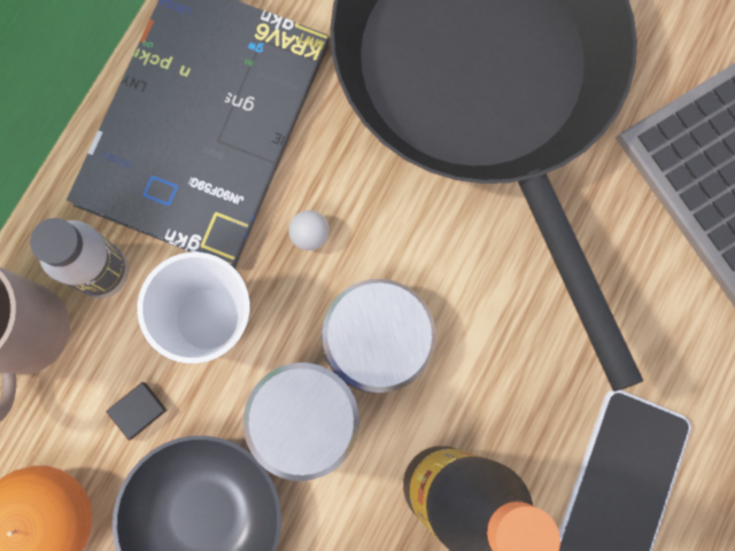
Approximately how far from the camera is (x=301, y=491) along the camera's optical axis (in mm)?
585

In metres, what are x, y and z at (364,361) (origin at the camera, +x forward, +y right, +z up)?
(0.569, -0.002, -0.063)

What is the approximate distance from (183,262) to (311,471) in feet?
0.556

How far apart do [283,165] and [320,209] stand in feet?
0.156

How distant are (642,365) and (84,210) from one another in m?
0.459

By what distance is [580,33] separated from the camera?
65.7 cm

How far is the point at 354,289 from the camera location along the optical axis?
1.894 feet

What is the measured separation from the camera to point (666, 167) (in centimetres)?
63.1

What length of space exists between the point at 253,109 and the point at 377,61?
113 mm

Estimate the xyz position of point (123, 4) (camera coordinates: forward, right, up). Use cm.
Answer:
(117.6, -37.7, 42.0)

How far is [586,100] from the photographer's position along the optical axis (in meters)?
0.640

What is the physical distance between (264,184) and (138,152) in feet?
0.337

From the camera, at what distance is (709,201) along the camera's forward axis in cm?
63.3

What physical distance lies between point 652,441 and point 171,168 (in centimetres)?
42.7

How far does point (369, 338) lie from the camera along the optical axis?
572 millimetres

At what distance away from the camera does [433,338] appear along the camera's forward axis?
57.8 cm

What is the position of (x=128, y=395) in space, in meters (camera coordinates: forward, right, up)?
(0.572, -0.180, -0.090)

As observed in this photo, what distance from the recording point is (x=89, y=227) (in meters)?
0.518
